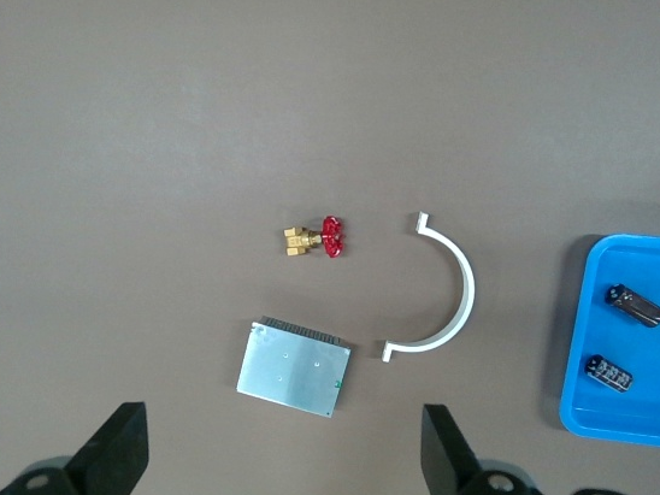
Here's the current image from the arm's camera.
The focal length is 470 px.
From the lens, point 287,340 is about 23.4 inches away.
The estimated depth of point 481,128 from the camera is 23.2 inches.
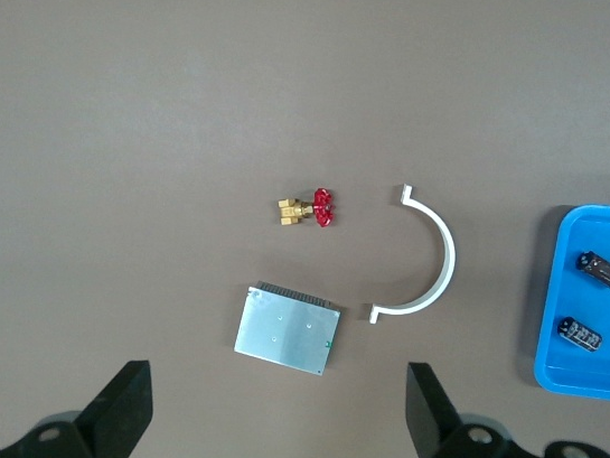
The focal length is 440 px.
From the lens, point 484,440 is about 4.0 inches away.
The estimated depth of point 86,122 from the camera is 24.4 inches.
